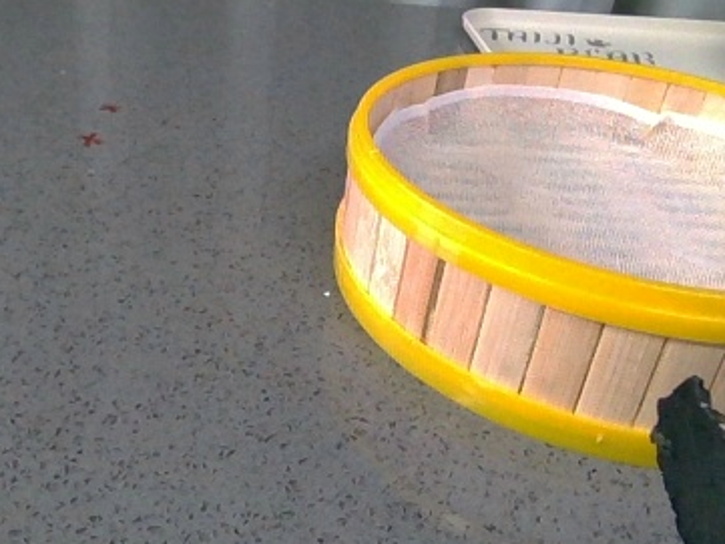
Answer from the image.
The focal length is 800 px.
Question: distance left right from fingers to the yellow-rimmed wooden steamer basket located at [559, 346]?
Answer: 0.091 m to the right, more or less.

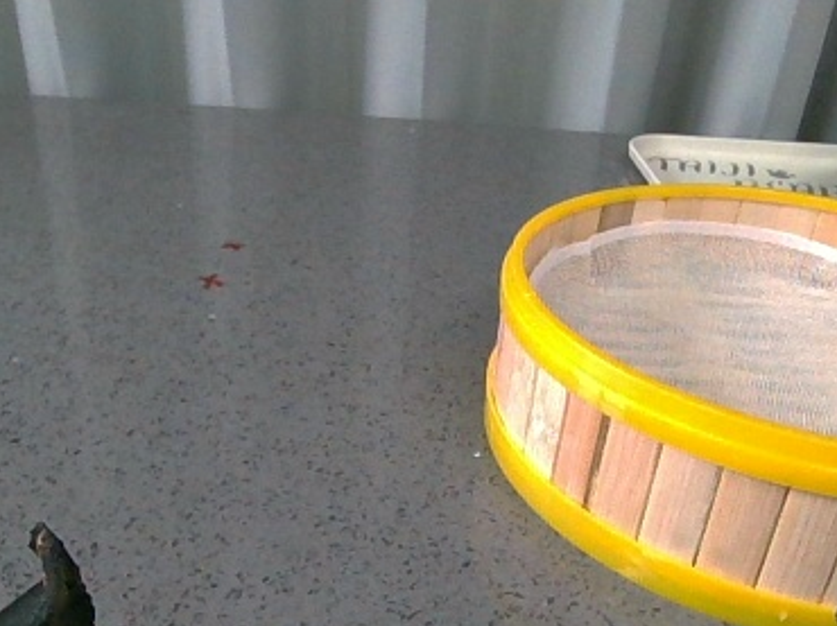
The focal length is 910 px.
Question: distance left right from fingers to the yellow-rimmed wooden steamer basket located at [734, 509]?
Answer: 0.092 m to the right, more or less.

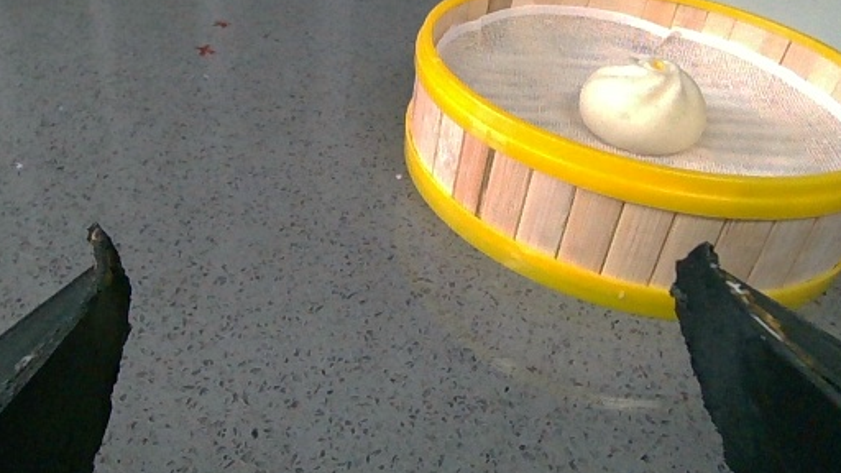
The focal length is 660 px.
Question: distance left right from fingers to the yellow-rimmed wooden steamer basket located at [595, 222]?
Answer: 0.090 m to the right, more or less.

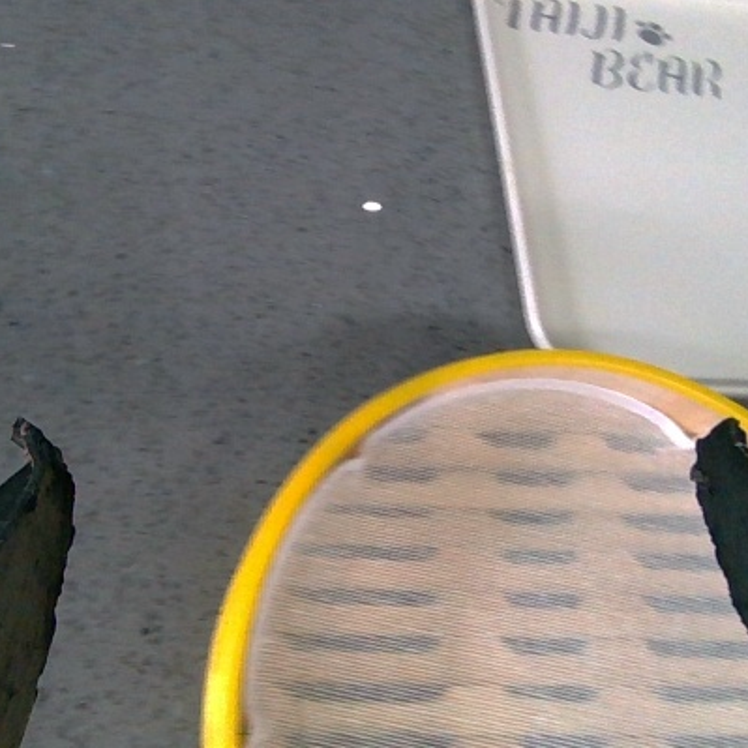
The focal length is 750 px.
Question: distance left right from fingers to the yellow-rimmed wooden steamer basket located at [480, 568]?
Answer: 0.048 m to the right, more or less.

